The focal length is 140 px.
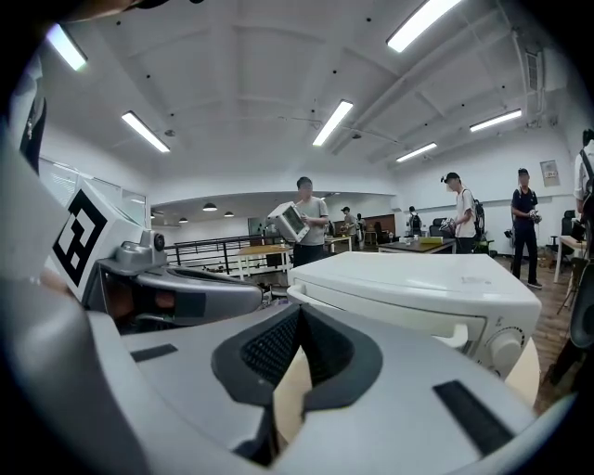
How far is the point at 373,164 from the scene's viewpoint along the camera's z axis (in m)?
4.390

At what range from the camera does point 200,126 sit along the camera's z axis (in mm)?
2132

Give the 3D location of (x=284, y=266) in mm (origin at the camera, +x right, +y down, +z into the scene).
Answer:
(-440, 804, 3552)

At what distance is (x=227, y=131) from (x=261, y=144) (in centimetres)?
95.1

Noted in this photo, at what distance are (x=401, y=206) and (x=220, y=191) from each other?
18.720 feet

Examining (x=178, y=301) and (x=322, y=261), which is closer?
(x=178, y=301)

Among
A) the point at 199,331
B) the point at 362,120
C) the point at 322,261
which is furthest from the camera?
the point at 362,120

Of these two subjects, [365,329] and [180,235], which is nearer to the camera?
[365,329]

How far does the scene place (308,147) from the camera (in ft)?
11.961

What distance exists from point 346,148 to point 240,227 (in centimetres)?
418.4

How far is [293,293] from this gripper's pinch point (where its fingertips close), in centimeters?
15.0

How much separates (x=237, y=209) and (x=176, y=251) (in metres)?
2.204

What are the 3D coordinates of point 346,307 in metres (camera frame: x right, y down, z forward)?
(0.073, 0.116, 0.207)

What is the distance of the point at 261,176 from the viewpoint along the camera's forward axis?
342.0 centimetres

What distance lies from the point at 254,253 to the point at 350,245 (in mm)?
2907

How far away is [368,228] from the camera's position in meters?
5.200

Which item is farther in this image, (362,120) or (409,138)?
(409,138)

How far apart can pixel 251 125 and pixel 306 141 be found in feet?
5.002

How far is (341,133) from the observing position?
9.877 feet

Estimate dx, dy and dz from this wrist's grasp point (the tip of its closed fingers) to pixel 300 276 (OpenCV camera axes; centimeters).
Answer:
(0.4, 3.3, 18.5)

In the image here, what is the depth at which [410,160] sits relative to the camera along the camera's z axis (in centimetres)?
372.0

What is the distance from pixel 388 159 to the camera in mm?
4118

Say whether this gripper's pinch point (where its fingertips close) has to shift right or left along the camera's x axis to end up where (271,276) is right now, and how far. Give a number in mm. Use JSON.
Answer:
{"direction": "left", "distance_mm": 716}

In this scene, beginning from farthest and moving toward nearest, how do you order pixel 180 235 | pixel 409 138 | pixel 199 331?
pixel 180 235 > pixel 409 138 > pixel 199 331

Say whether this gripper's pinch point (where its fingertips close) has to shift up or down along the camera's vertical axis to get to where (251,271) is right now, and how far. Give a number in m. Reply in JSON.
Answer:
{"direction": "down", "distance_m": 0.879}

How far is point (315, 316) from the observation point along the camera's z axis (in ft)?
0.278

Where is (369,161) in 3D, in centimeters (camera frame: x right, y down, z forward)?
(239.1, -258.8, 430.8)
